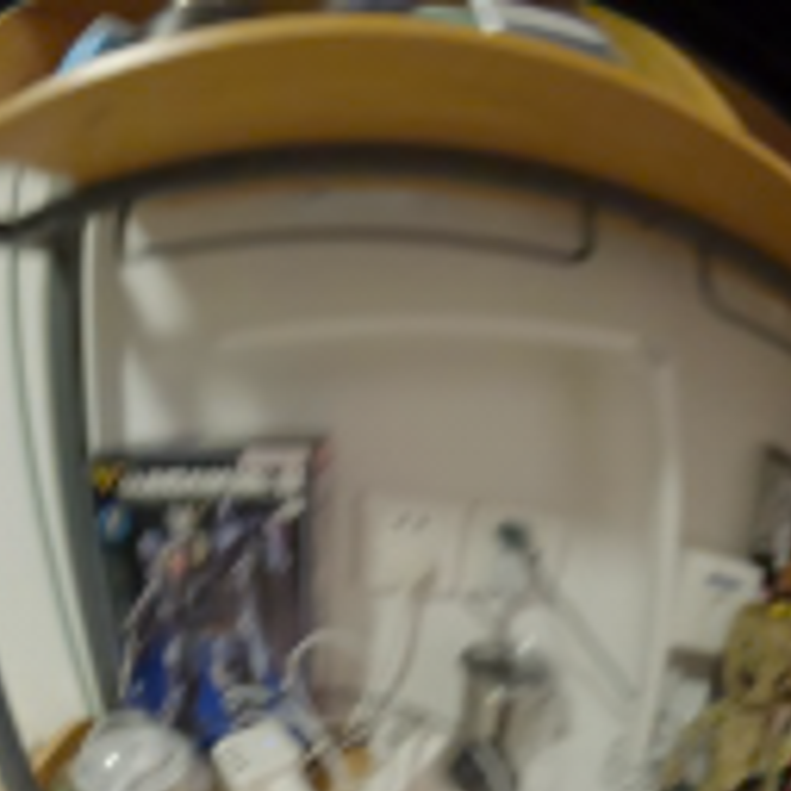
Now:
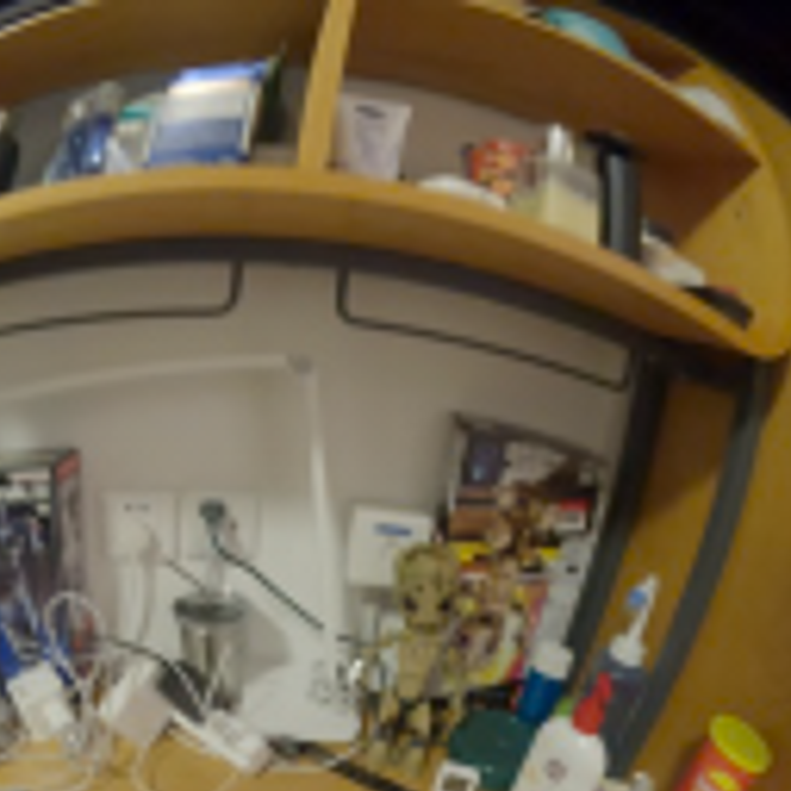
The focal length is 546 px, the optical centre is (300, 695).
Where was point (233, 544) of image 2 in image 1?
[541, 583]
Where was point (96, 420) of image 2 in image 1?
[356, 397]
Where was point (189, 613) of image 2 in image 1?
[480, 670]
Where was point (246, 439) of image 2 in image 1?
[556, 444]
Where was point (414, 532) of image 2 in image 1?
[744, 586]
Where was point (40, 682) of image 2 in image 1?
[266, 748]
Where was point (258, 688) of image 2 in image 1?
[541, 768]
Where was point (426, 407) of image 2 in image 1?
[748, 434]
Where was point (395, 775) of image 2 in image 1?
out of view
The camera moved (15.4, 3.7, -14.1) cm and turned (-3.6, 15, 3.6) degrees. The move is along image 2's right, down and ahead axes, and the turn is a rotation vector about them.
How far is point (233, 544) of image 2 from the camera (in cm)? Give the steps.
Match in image 1: (541, 583)
Lens distortion: too large to triangulate
Estimated depth ~ 61.8 cm
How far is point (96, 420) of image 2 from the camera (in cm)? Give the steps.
Match in image 1: (356, 397)
Lens distortion: too large to triangulate
Estimated depth ~ 52.2 cm
